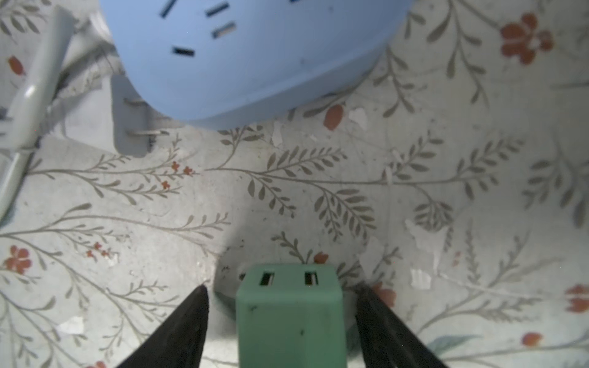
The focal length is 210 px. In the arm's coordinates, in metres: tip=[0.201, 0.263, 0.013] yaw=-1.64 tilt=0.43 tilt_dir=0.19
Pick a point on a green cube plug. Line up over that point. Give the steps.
Green cube plug: pixel (290, 318)
Going straight down, the gripper lands at: (281, 297)
Error right in the picture ≈ 0.006 m
Error up in the picture ≈ 0.004 m
Picture right, in the arm's axes = (cos(yaw), sin(yaw)) = (cos(-1.64), sin(-1.64)) = (-0.069, -0.998)
Picture up, in the arm's axes = (-sin(yaw), cos(yaw)) = (0.998, -0.069)
Move = error right × picture right + error up × picture up = 0.006 × (-0.069, -0.998) + 0.004 × (0.998, -0.069) = (0.004, -0.006) m
Goal = tip + move = (0.201, 0.263) + (0.004, -0.006) = (0.205, 0.257) m
Length of the move = √(0.004² + (-0.006)²) = 0.007 m
Lined up before moving (within 0.02 m)? 0.007 < 0.02, so yes
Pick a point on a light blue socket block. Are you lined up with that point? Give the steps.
Light blue socket block: pixel (248, 57)
Going straight down, the gripper lands at: (281, 297)
Error right in the picture ≈ -0.007 m
Error up in the picture ≈ 0.087 m
Picture right, in the arm's axes = (cos(yaw), sin(yaw)) = (cos(-1.64), sin(-1.64)) = (-0.069, -0.998)
Picture up, in the arm's axes = (-sin(yaw), cos(yaw)) = (0.998, -0.069)
Move = error right × picture right + error up × picture up = -0.007 × (-0.069, -0.998) + 0.087 × (0.998, -0.069) = (0.087, 0.001) m
Goal = tip + move = (0.201, 0.263) + (0.087, 0.001) = (0.288, 0.264) m
Length of the move = √(0.087² + 0.001²) = 0.087 m
Lined up (within 0.02 m)? 0.087 ≥ 0.02, so no
